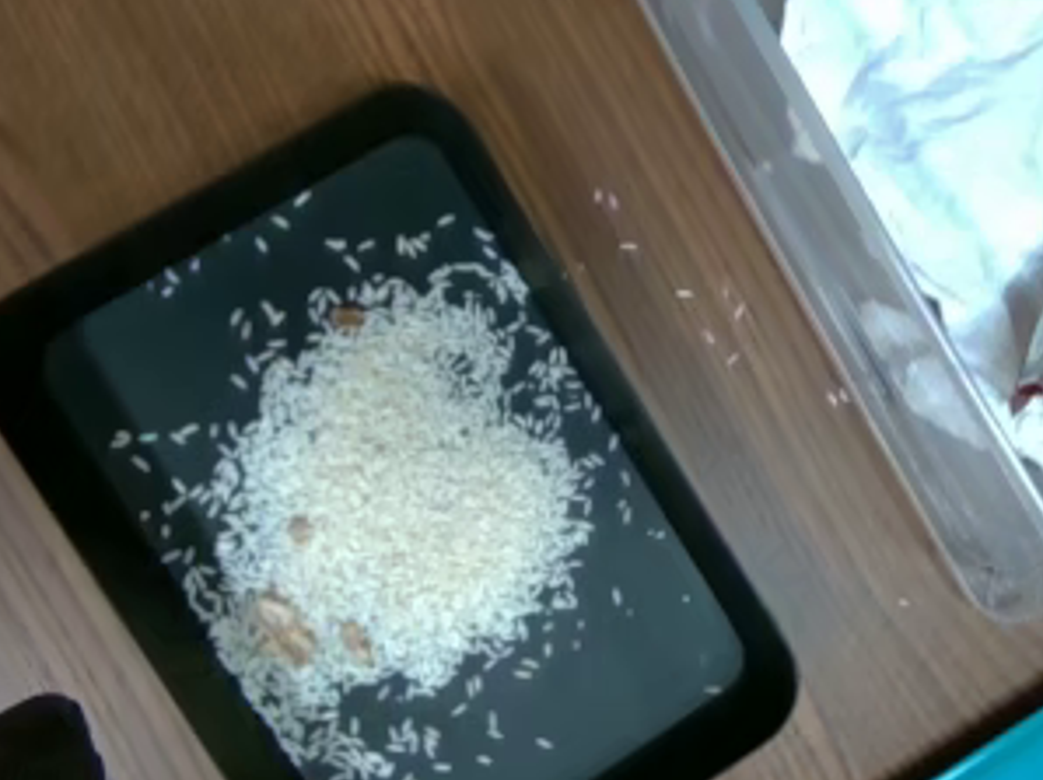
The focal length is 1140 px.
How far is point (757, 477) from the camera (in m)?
0.45
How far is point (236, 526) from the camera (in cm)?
41.5
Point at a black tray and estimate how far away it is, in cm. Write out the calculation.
Location: (656, 694)
Opposite edges: (158, 671), (622, 376)
Size in the image = sqrt((622 - 158)^2 + (671 - 376)^2) = 550 px
Physical size ≈ 20.0 cm
Distance = focal length * physical size / size in the image = 1140 * 20.0 / 550 = 41.5 cm
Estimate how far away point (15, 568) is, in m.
0.40
